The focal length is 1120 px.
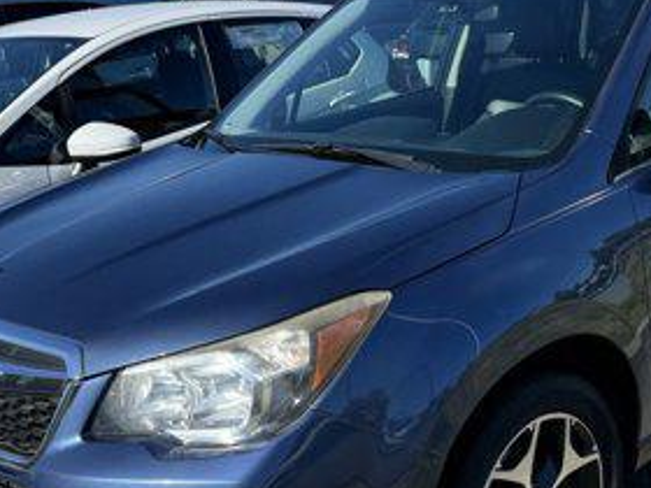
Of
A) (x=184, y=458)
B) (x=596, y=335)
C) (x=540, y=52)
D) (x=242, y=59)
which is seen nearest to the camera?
(x=184, y=458)

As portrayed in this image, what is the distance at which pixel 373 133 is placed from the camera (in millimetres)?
3487

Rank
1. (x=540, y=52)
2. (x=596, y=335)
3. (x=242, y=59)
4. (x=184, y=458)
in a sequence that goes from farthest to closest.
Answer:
(x=242, y=59) → (x=540, y=52) → (x=596, y=335) → (x=184, y=458)

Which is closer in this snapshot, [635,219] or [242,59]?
[635,219]

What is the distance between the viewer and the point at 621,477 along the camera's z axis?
308cm

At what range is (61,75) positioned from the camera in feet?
17.4

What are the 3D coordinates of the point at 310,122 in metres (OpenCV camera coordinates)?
(-0.05, -0.41, 3.79)

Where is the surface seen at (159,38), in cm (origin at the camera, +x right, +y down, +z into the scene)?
(-81, -101, 571)

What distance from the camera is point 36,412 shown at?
2605 millimetres

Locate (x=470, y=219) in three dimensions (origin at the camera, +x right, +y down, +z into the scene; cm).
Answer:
(35, -6, 271)

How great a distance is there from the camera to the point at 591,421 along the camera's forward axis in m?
2.92

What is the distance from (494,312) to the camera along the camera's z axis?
2.57 m

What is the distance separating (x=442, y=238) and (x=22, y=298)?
40.7 inches

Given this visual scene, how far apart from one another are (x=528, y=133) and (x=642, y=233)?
0.42 meters

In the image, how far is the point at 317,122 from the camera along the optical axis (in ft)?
12.4

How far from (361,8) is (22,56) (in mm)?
2065

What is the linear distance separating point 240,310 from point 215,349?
0.11 meters

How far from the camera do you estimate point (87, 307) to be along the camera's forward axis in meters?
2.63

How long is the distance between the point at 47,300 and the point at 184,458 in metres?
0.61

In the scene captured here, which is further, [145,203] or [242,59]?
[242,59]

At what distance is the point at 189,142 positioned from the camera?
4.01 metres

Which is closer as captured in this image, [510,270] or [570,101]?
[510,270]

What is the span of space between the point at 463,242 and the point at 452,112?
872 mm
